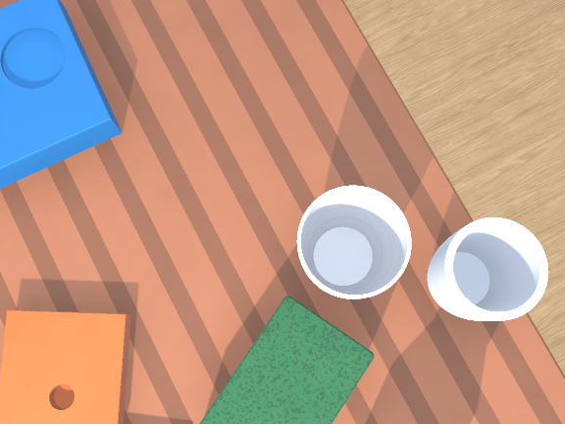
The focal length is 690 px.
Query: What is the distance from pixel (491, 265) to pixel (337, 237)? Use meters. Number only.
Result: 0.101
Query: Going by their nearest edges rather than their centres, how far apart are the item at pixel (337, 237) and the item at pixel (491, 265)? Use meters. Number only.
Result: 0.019
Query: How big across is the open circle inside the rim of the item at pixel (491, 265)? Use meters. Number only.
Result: 0.048
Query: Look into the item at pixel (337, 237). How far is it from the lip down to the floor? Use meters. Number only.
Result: 0.072
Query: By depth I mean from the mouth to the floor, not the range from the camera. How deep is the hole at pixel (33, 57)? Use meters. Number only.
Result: 0.004
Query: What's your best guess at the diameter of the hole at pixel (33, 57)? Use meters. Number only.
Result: 0.042
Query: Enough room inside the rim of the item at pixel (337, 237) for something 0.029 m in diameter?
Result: Yes.
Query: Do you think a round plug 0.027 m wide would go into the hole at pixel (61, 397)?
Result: No.
